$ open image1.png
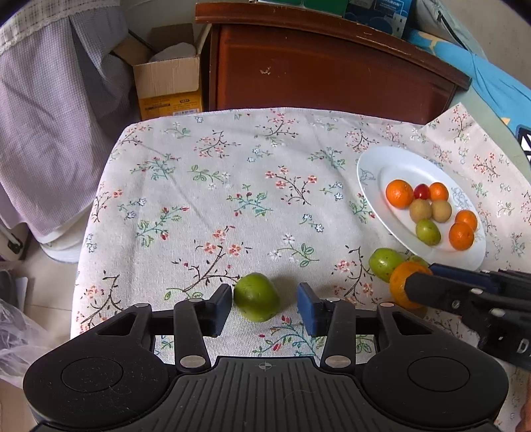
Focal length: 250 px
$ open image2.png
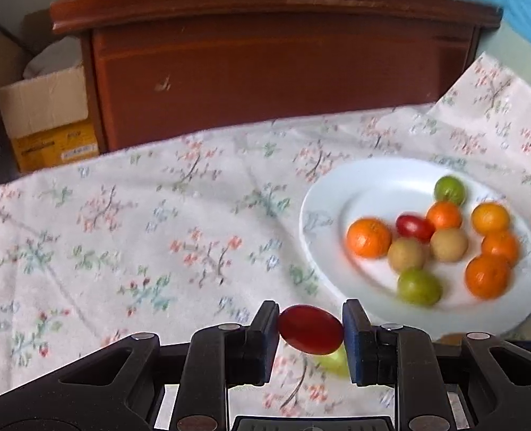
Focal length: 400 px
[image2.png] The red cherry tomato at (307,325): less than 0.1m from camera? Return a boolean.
false

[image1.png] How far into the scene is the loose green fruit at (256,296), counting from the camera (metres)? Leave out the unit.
0.142

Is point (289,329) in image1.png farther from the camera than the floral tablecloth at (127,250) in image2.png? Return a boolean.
false

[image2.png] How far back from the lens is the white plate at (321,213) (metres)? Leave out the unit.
0.307

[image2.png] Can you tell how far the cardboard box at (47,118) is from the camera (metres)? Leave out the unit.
0.441

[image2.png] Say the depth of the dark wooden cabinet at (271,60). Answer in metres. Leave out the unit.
0.368

